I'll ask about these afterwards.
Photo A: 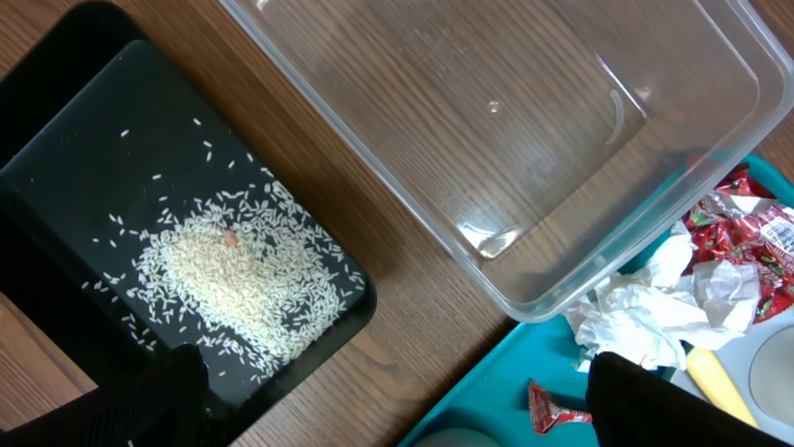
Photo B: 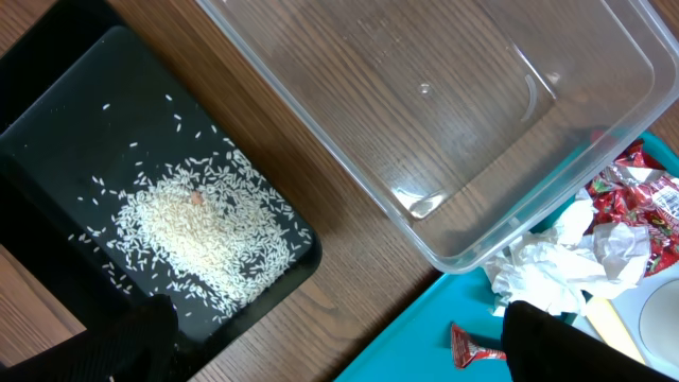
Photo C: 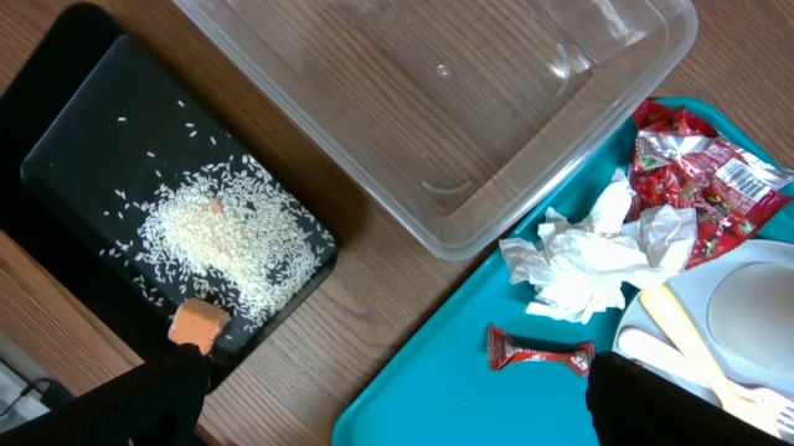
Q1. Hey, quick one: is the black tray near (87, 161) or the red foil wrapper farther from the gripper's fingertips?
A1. black tray

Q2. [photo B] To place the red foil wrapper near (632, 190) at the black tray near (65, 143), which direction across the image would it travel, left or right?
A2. left

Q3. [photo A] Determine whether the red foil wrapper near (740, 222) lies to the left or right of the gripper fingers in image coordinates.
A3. right

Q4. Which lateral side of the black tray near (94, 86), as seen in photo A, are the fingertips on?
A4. right

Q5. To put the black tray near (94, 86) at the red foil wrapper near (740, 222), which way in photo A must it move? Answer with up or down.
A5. down

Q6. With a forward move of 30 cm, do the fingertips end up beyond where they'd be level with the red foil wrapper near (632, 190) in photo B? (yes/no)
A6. Yes

